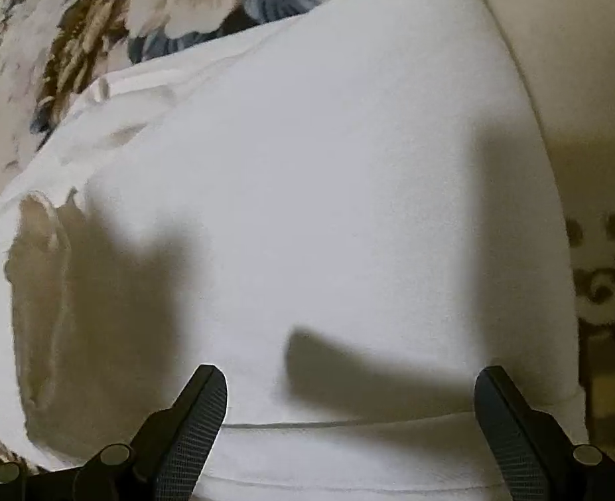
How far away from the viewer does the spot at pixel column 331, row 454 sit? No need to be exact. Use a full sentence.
From the lens, the spot at pixel column 331, row 454 is about 152 millimetres away.
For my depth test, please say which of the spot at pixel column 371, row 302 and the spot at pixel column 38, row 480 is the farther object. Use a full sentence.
Of the spot at pixel column 371, row 302 and the spot at pixel column 38, row 480, the more distant from the viewpoint is the spot at pixel column 371, row 302.
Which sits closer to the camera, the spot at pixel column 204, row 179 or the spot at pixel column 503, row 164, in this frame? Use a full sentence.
Of the spot at pixel column 503, row 164 and the spot at pixel column 204, row 179, the one nearer the lens is the spot at pixel column 503, row 164.
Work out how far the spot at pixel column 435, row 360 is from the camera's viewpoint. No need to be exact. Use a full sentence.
The spot at pixel column 435, row 360 has a depth from the camera of 134 millimetres.
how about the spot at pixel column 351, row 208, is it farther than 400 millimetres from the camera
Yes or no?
no
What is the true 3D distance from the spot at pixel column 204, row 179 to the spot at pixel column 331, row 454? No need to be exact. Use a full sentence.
The segment joining the spot at pixel column 204, row 179 and the spot at pixel column 331, row 454 has a length of 136 millimetres.
